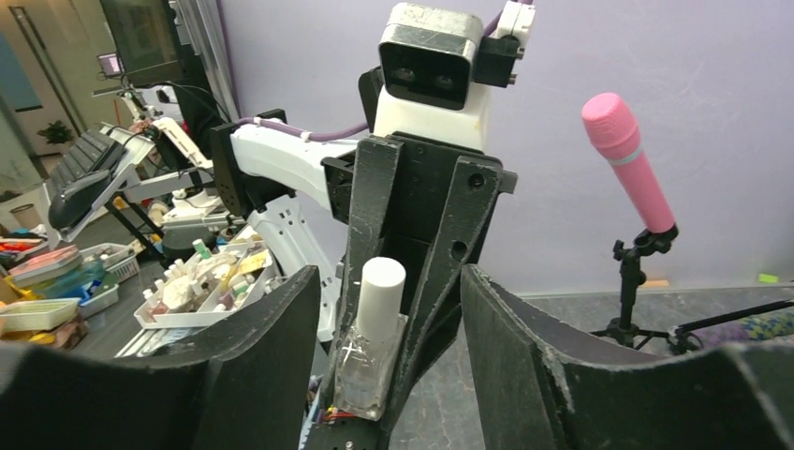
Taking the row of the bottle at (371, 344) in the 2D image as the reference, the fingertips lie above it.
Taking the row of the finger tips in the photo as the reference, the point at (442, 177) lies above it.
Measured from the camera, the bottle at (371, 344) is 16 cm away.
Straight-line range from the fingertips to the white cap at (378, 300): 1 cm.
